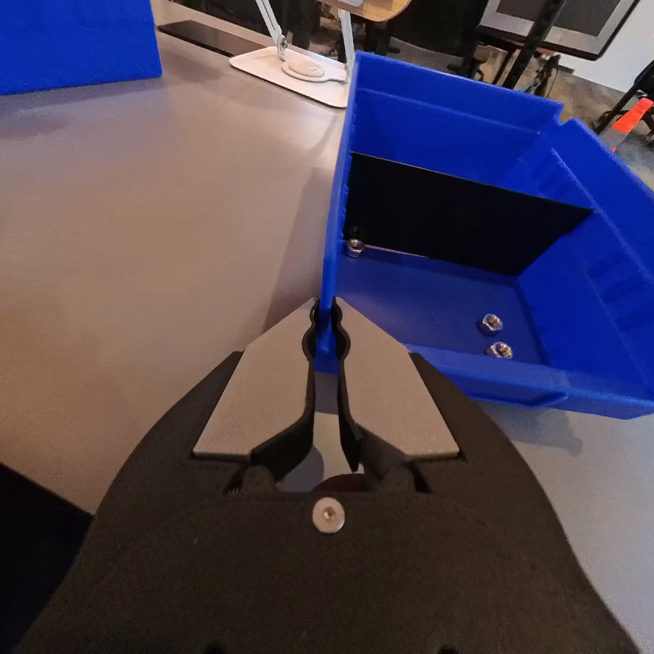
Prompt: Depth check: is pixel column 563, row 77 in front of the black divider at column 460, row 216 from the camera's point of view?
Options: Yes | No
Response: No

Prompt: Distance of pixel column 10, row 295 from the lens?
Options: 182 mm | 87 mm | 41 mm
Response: 182 mm

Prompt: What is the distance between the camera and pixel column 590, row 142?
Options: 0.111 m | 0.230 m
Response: 0.230 m

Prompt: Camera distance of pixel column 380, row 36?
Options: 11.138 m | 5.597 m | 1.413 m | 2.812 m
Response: 1.413 m

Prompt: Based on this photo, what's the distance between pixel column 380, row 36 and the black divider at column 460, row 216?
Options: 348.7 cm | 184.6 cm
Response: 184.6 cm

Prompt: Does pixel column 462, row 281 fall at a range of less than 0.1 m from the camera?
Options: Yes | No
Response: No

